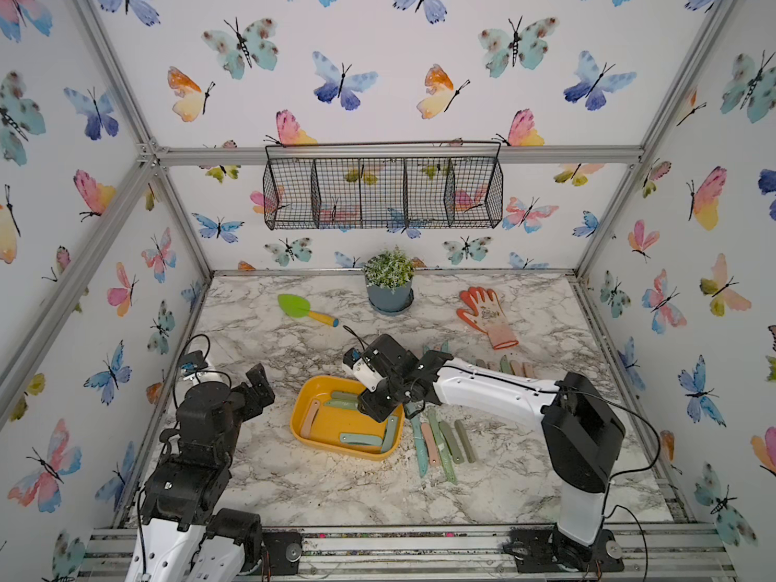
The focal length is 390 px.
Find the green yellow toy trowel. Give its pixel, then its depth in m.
(296, 306), 1.159 m
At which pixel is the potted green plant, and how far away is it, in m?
(389, 275), 1.010 m
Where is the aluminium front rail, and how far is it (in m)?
(329, 554), 0.765 m
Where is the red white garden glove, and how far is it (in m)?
(485, 310), 1.113 m
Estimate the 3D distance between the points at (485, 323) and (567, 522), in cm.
55.3
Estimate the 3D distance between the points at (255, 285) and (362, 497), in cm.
69.4
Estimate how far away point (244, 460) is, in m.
0.871
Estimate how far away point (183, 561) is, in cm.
46.2
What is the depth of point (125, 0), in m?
0.737
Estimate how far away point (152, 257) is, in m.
1.005
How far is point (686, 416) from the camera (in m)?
0.851
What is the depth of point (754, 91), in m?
0.695
